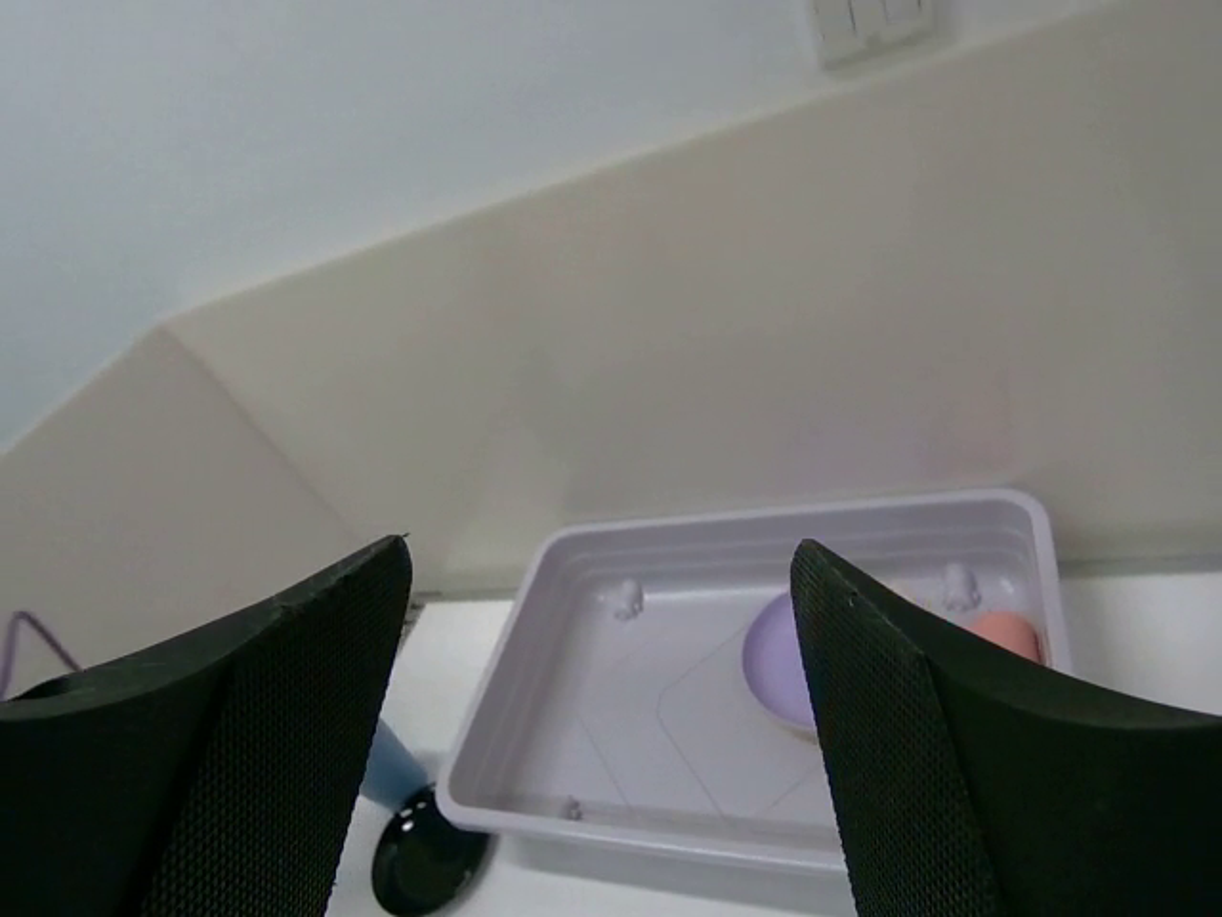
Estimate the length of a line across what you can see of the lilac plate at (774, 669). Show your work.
Physical span ≈ 13.2 cm
Opposite edges: (761, 609), (784, 722)
Apparent span = √((784 − 761)² + (722 − 609)²) = 115 px
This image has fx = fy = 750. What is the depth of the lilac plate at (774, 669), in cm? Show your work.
Distance from the camera = focal length × physical span / apparent span = 750 × 13.2 / 115 = 86.1 cm
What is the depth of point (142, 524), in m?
0.88
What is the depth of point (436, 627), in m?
1.13
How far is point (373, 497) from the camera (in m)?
1.08
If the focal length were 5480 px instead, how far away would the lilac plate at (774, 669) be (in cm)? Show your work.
Distance from the camera = focal length × physical span / apparent span = 5480 × 13.2 / 115 = 629.0 cm
